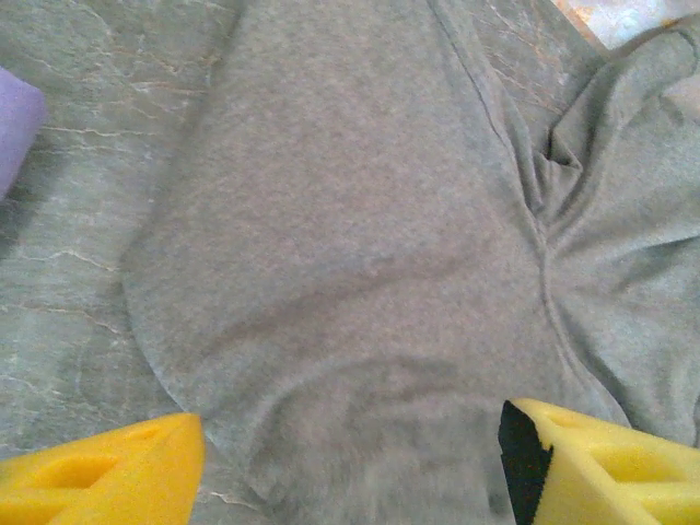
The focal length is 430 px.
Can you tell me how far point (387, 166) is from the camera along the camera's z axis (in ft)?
0.806

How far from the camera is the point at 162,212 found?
0.623ft

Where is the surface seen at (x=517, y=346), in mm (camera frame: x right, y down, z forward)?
(112, 54, 278)

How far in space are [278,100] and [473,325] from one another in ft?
0.561

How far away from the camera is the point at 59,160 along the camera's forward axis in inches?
6.86

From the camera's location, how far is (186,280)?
19.2 centimetres

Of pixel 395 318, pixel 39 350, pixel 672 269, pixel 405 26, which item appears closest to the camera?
pixel 39 350

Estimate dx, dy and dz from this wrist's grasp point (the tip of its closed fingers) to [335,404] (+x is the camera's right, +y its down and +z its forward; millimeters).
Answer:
(-6, 35, 121)

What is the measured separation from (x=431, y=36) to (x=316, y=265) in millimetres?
167

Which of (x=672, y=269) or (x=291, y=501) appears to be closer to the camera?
(x=291, y=501)

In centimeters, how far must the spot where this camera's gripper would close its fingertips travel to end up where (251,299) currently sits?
12.1

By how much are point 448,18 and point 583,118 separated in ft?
0.447

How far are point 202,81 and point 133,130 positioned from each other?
41mm

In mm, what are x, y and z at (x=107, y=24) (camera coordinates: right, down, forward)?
(-104, -105, 187)

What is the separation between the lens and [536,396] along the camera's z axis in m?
0.280

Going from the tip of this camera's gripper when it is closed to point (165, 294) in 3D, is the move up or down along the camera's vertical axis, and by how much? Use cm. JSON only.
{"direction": "up", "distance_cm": 2.1}

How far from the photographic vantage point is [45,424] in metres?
0.164

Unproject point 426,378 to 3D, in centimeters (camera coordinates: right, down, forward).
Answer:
(4.6, 6.5, 24.1)

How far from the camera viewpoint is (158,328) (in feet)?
0.606

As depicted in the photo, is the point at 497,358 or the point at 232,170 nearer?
the point at 232,170

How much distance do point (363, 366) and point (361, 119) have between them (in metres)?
0.136

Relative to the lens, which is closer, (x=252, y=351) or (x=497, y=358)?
(x=252, y=351)

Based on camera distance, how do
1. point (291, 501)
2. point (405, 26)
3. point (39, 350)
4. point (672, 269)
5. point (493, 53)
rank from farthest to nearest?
point (672, 269), point (493, 53), point (405, 26), point (291, 501), point (39, 350)

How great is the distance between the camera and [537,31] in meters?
0.318

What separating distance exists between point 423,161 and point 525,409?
196 mm

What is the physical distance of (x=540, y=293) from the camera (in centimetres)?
29.3

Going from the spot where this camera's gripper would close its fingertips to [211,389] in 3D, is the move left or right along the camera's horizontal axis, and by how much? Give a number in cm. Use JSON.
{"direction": "left", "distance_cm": 6.0}
